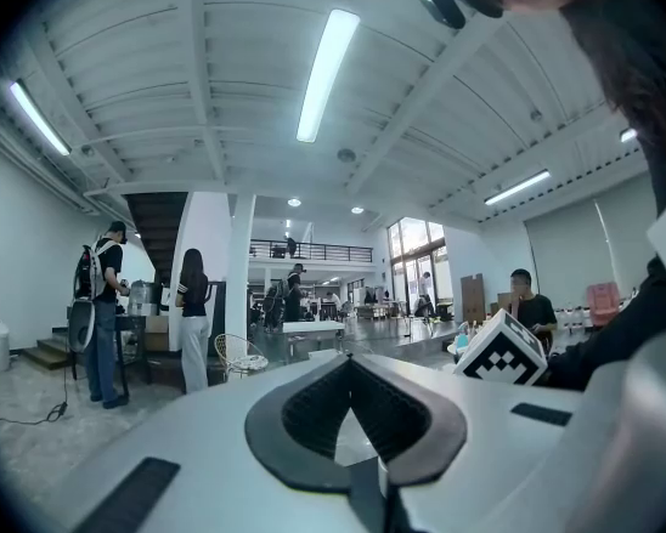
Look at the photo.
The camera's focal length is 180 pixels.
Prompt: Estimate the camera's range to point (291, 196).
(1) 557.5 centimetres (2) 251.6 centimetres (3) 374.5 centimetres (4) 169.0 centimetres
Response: 2

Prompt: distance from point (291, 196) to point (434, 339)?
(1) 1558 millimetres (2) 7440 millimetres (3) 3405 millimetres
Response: 3

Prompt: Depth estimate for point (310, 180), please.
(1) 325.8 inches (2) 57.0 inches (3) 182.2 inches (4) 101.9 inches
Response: 4

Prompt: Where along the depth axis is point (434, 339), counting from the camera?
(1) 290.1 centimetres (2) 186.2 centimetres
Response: 1

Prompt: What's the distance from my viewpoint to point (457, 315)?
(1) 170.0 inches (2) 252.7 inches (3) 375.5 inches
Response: 1

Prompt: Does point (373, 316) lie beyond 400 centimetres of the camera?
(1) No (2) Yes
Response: 2

